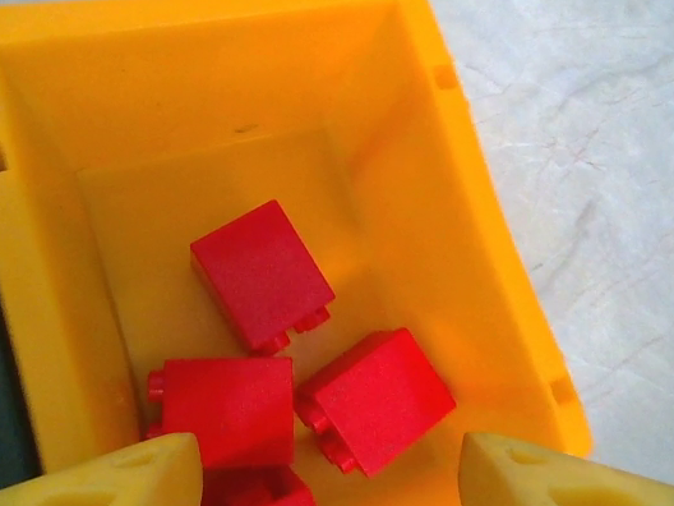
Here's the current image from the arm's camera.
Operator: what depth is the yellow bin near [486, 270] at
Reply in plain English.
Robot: Roughly 13.5 cm from the viewpoint.
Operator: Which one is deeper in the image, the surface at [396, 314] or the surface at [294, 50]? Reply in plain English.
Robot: The surface at [396, 314].
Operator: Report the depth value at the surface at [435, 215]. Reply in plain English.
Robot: That's 15.1 cm.
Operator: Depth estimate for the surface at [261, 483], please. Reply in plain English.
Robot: Depth: 14.2 cm.
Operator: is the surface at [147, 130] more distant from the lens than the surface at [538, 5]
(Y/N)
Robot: N
